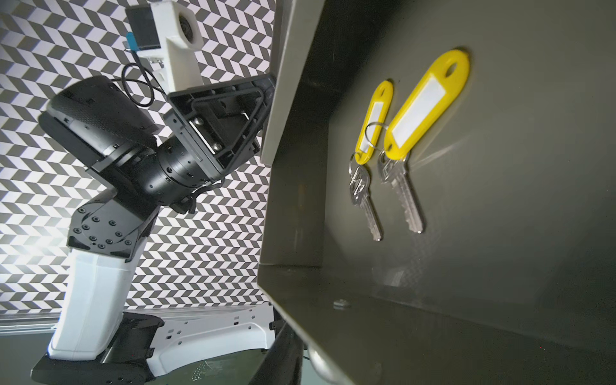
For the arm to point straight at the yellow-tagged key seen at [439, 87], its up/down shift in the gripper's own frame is 85 mm up.
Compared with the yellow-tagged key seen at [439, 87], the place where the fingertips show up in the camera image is lower.
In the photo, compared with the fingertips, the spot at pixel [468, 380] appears lower.
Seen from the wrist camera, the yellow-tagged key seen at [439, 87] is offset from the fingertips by 51 mm to the right.
